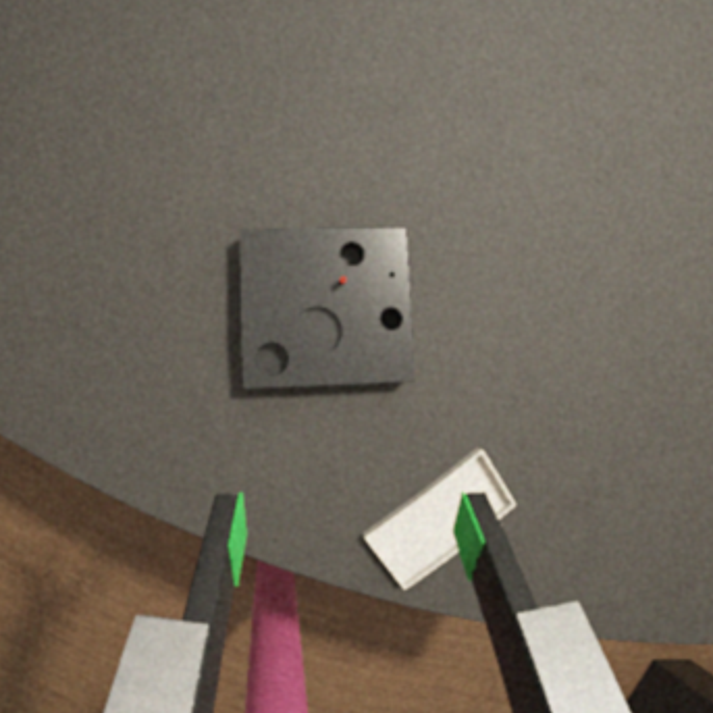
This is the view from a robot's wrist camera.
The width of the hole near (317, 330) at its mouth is 33 millimetres.
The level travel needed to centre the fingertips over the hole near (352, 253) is 129 millimetres.
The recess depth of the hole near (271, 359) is 11 millimetres.
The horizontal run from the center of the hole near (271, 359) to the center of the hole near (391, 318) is 87 millimetres.
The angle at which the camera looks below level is 80°.
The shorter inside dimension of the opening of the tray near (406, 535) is 55 millimetres.
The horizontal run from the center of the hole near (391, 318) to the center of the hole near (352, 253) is 53 millimetres.
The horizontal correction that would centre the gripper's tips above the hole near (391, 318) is 97 millimetres.
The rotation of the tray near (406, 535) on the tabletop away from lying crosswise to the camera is 35°.
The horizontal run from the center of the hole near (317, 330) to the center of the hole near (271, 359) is 36 millimetres.
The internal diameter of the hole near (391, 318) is 17 millimetres.
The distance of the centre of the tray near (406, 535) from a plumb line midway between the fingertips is 125 millimetres.
